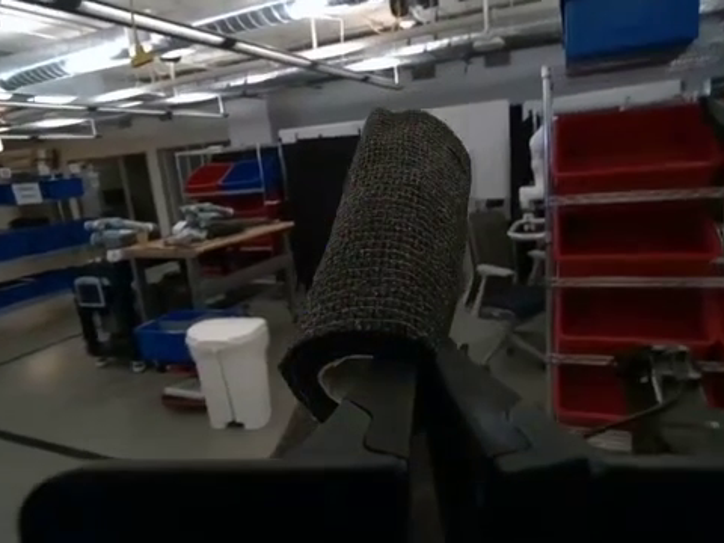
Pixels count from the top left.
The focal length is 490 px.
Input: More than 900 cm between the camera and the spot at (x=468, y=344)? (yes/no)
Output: No.
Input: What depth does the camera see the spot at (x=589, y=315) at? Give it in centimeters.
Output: From where the picture was taken, the spot at (x=589, y=315) is about 203.5 cm away.
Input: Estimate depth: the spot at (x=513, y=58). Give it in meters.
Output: The camera is separated from the spot at (x=513, y=58) by 5.369 m.
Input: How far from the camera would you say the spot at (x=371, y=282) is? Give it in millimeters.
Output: Measured from the camera, the spot at (x=371, y=282) is 97 mm away.
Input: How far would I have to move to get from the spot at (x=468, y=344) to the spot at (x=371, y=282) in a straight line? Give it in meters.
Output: The distance from the spot at (x=468, y=344) to the spot at (x=371, y=282) is 3.996 m.
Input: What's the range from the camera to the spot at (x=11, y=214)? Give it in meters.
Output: The spot at (x=11, y=214) lies at roughly 5.430 m from the camera.
